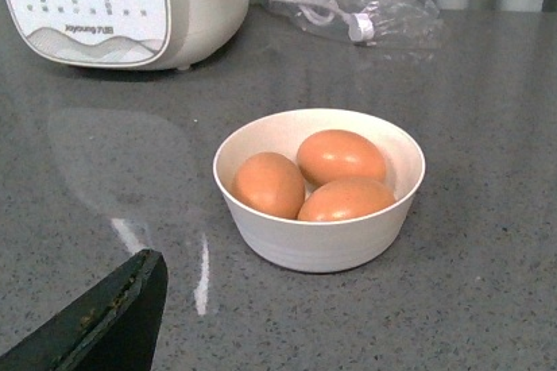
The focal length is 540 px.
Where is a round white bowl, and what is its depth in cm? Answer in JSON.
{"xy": [304, 246], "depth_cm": 27.0}
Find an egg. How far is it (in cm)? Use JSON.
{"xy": [267, 181], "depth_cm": 29.3}
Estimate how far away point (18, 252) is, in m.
0.304
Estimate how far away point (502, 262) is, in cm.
30.0
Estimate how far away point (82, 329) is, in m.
0.075
